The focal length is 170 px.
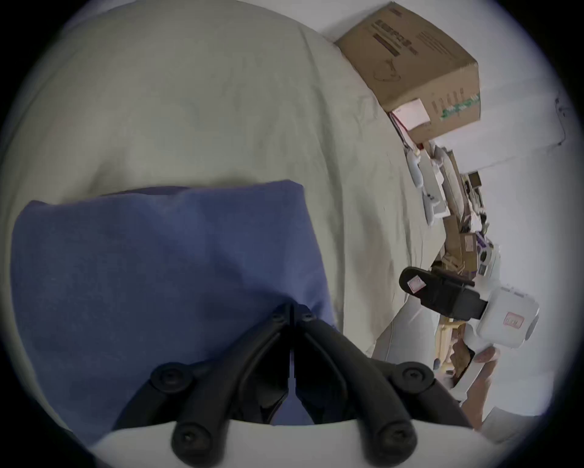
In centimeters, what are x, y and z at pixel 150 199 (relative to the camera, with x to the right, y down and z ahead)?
(-8.3, -2.1, 7.7)

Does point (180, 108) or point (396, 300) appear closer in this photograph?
point (180, 108)

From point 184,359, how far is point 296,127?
0.754 ft

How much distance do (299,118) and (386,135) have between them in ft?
1.143

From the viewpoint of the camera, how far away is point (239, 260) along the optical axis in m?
0.105

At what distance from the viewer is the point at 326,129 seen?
0.205m

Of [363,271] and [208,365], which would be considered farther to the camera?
[363,271]

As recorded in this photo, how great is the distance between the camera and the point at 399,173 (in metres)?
0.354

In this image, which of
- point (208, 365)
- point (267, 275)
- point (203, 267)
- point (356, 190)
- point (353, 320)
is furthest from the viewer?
point (356, 190)

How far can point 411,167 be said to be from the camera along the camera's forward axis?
45.0 cm

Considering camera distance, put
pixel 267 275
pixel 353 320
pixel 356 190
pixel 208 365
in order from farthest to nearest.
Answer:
pixel 356 190
pixel 353 320
pixel 267 275
pixel 208 365

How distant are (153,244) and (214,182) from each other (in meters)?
0.061

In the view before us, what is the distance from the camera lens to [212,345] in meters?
0.082

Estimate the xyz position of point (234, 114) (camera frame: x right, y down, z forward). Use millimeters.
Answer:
(-54, -112, 131)

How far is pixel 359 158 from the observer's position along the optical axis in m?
0.239

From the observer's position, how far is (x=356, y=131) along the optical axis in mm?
259

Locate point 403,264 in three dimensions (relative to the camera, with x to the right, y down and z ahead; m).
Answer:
(0.202, 0.054, 0.269)

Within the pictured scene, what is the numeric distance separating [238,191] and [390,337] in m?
0.336

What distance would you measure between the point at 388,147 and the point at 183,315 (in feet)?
1.592

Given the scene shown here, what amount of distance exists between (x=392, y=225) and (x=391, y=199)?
0.054 metres

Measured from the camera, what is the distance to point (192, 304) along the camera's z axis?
0.083 meters

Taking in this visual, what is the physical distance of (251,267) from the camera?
108mm

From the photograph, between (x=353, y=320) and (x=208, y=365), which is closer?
(x=208, y=365)
